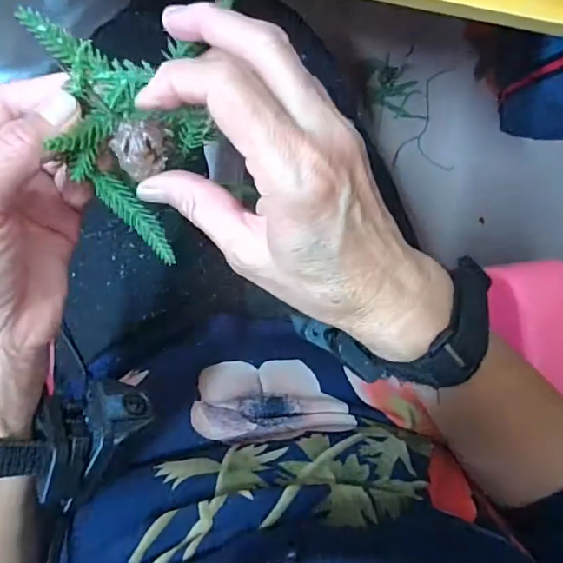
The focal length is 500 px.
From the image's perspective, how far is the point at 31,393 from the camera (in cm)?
23.0

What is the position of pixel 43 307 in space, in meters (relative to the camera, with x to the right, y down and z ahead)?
(-0.101, 0.011, 0.212)

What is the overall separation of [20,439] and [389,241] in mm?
186

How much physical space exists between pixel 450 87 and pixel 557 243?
0.367 meters

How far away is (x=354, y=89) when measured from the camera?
846mm

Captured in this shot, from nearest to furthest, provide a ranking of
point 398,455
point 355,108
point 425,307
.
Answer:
point 425,307 → point 398,455 → point 355,108

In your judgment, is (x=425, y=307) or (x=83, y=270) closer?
(x=425, y=307)

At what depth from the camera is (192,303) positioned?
0.407 m

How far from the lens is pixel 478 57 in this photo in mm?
888

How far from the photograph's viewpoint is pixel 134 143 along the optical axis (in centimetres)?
20.2

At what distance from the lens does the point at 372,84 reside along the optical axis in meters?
0.856

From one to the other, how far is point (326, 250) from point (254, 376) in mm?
147

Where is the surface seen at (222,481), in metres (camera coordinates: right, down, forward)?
(-0.029, 0.099, 0.255)

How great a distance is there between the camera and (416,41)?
861mm

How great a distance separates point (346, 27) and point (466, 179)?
0.335 m

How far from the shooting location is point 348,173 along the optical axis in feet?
0.616

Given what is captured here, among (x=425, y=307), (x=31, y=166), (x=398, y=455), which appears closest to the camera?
(x=31, y=166)

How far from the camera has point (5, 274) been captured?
0.190 meters

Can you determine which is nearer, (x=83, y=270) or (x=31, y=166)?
(x=31, y=166)

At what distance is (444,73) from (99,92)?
2.738ft

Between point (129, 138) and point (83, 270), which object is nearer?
point (129, 138)

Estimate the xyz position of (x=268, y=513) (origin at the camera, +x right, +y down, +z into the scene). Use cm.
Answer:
(-0.6, 10.6, 23.8)

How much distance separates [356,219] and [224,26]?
0.089m
